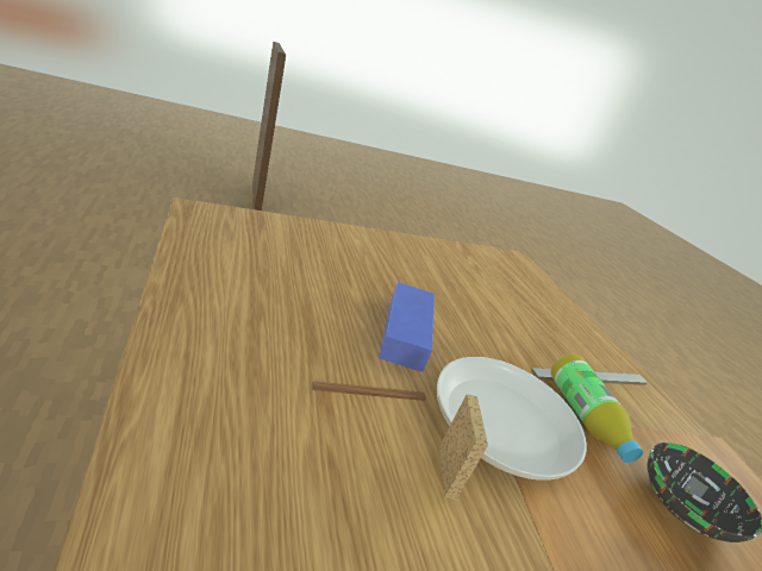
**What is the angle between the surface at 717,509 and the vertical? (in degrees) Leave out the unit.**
55

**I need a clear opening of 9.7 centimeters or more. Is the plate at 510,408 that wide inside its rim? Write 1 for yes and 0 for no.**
1

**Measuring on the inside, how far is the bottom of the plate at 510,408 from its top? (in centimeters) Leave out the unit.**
2.5

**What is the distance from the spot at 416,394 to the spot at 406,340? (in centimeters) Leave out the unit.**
8.0

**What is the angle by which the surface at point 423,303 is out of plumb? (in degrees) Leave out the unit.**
90

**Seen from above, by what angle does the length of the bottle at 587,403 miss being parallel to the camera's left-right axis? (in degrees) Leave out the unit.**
80

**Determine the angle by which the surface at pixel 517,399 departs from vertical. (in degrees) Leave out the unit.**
89

